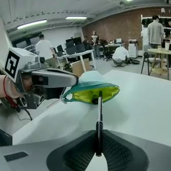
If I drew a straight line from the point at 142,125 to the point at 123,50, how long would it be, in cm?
301.0 centimetres
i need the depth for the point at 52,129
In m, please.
0.210 metres
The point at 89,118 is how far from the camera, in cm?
21.4 centimetres
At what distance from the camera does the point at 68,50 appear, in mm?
2944 millimetres
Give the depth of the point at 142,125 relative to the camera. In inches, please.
5.5 inches
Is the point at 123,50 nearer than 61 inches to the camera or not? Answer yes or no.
no
